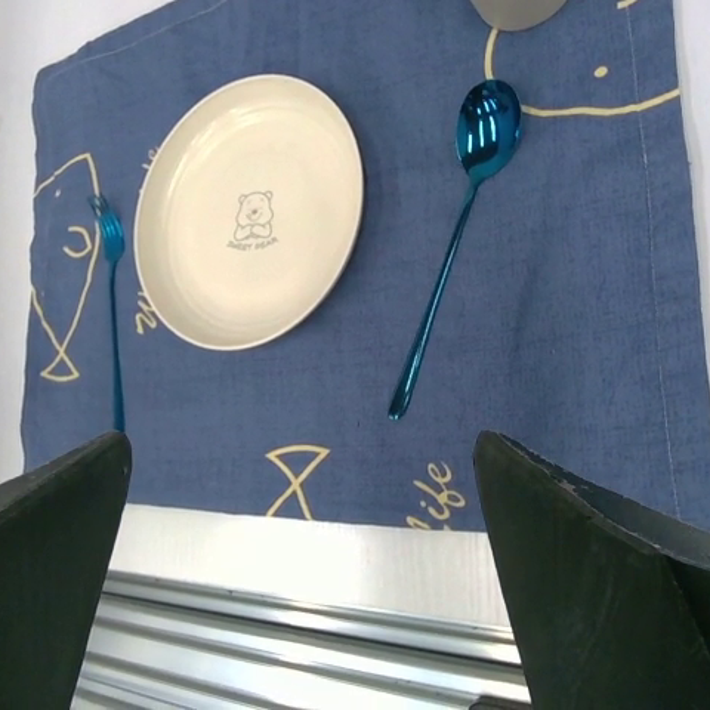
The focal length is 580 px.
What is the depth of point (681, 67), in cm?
30.8
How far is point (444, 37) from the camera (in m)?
0.375
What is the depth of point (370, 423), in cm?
38.0
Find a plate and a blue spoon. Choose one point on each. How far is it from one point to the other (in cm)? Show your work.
Plate: at (247, 221), depth ≈ 43.8 cm
Blue spoon: at (490, 111), depth ≈ 33.5 cm
Gap across the image ≈ 15.8 cm
Depth gap = 43.8 − 33.5 = 10.3 cm
Distance = √(gap across the image² + depth gap²) = √(15.8² + 10.3²) = 18.9 cm
